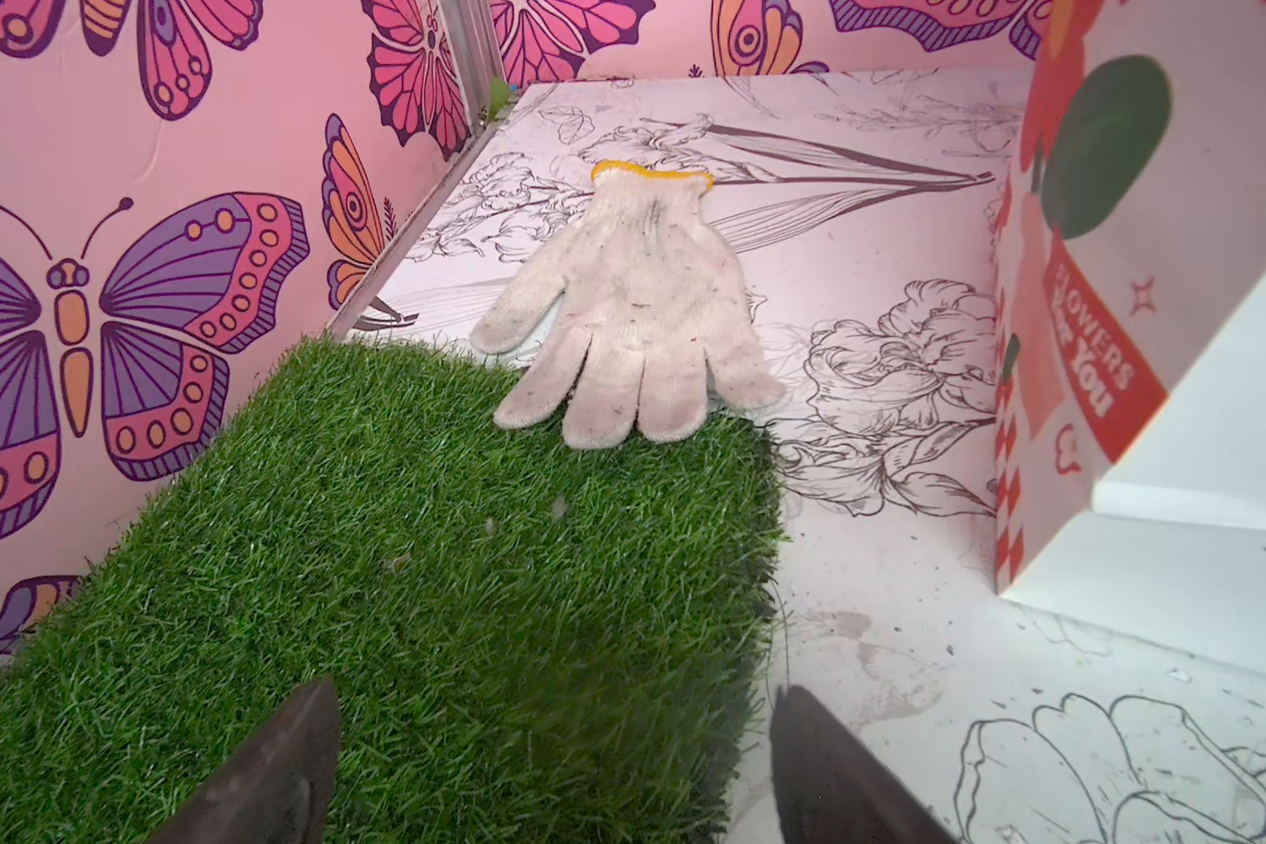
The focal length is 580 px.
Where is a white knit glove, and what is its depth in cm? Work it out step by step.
Position in the image: (637, 320)
Edges: (483, 354), (741, 267)
Apparent size = √((741 − 483)² + (354 − 267)²) = 272 px
True size ≈ 14.3 cm
Depth = focal length × true size / apparent size = 580 × 14.3 / 272 = 30.5 cm
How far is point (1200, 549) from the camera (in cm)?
14.9
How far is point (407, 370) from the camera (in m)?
0.302
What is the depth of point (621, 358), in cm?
27.9
